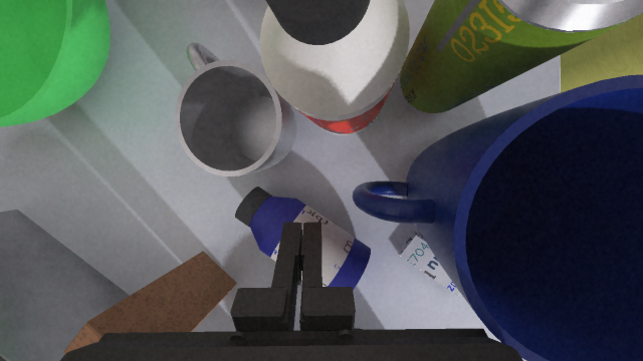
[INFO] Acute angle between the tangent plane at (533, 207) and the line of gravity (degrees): 6
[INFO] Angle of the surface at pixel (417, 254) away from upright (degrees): 90
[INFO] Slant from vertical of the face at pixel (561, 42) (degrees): 0
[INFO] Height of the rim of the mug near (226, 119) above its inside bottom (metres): 0.06
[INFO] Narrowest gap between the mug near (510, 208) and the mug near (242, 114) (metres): 0.05
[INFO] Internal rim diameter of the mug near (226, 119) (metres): 0.06
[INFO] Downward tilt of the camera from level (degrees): 80
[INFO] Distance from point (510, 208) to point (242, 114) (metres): 0.22
